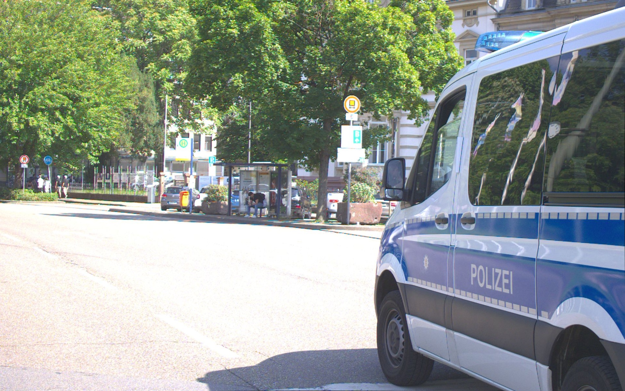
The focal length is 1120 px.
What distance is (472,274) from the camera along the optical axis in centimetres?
670

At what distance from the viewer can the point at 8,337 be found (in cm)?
1066

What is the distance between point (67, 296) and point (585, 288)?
10.1 metres

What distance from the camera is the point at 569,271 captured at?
17.6ft

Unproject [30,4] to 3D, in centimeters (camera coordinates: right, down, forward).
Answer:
(-1855, -1231, 7387)

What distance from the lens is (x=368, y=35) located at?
3974 centimetres

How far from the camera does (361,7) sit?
38.1 metres

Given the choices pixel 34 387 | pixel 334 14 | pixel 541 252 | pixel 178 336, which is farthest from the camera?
pixel 334 14

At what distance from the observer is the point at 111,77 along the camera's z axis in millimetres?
79567

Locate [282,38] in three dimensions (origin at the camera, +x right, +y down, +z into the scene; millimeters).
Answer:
(-984, -5424, 39812)

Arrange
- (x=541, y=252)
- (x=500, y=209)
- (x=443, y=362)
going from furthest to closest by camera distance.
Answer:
(x=443, y=362), (x=500, y=209), (x=541, y=252)

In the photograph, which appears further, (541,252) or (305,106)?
(305,106)

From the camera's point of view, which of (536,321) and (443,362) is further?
(443,362)

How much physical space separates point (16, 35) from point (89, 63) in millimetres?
5410

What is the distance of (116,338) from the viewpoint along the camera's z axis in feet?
35.2

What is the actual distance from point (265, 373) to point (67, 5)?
7172 centimetres

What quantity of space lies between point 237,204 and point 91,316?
38347 millimetres

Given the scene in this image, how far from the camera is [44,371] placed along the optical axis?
891 centimetres

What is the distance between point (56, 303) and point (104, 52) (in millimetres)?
67882

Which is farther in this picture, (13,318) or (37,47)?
(37,47)

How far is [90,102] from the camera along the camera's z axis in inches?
2972

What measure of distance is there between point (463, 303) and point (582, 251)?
1.79 meters

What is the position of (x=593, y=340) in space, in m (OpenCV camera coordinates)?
(1.30, 0.68, 5.13)
